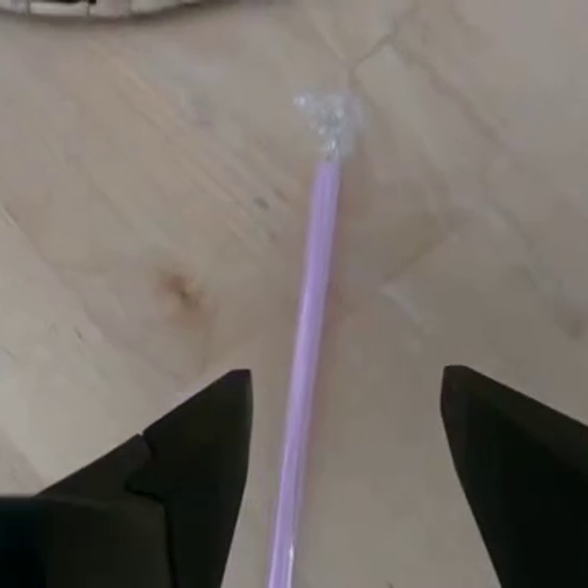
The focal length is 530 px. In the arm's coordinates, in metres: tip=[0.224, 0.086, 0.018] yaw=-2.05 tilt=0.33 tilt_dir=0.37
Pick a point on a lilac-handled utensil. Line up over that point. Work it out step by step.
Lilac-handled utensil: pixel (312, 329)
Going straight down, the gripper lands at: (362, 355)
Offset right in the image: about -0.013 m
Offset up in the image: about 0.007 m
Image right, in the arm's axes = (cos(yaw), sin(yaw)) = (cos(-2.05), sin(-2.05)) = (-0.461, -0.887)
Image up, in the arm's axes = (-sin(yaw), cos(yaw)) = (0.887, -0.461)
Move = offset right * image right + offset up * image up = -0.013 * (-0.461, -0.887) + 0.007 * (0.887, -0.461) = (0.012, 0.008) m
Goal = tip + move = (0.224, 0.086) + (0.012, 0.008) = (0.236, 0.094) m
Distance to move = sqrt(0.012^2 + 0.008^2) = 0.014 m
Lined up before moving (within 0.02 m)? 0.014 < 0.02, so yes
